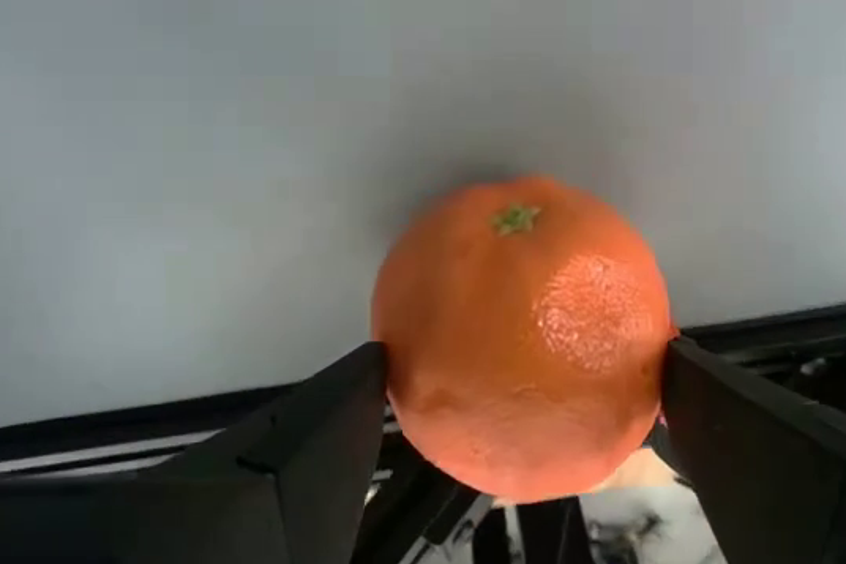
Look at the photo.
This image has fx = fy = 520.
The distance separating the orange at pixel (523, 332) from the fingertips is 2.3 centimeters.
